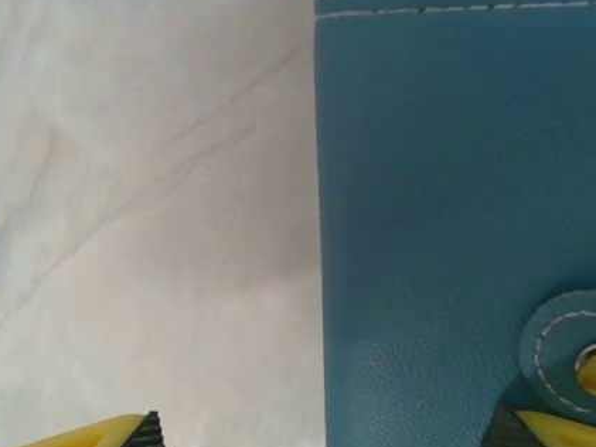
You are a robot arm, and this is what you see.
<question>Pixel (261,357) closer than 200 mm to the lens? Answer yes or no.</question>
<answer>Yes</answer>
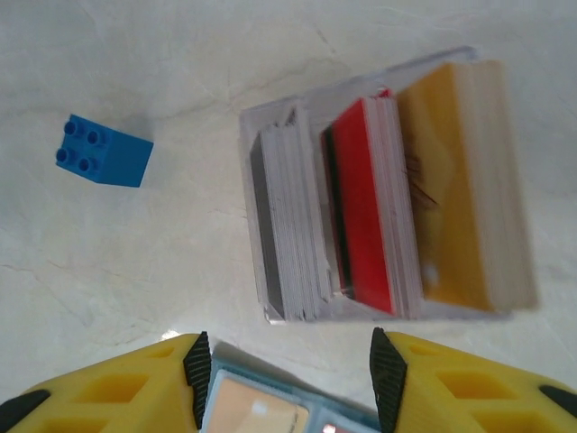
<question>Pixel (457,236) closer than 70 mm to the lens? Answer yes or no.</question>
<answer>No</answer>
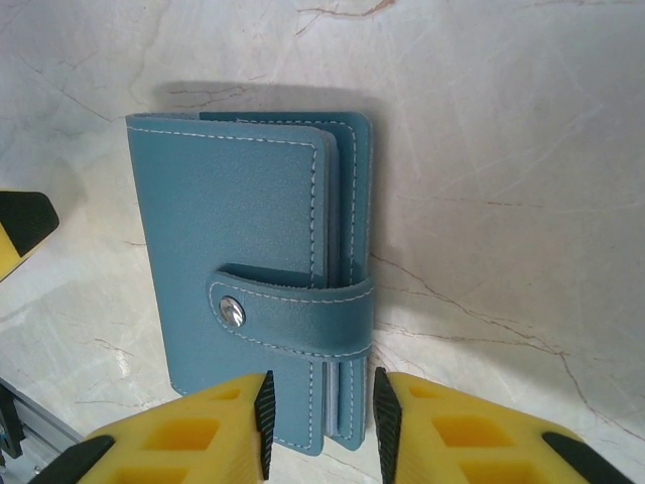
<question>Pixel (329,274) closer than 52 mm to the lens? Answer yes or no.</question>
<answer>No</answer>
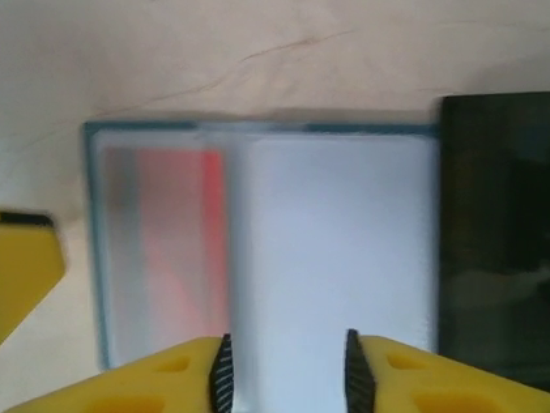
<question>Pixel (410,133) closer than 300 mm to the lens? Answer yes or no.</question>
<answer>Yes</answer>
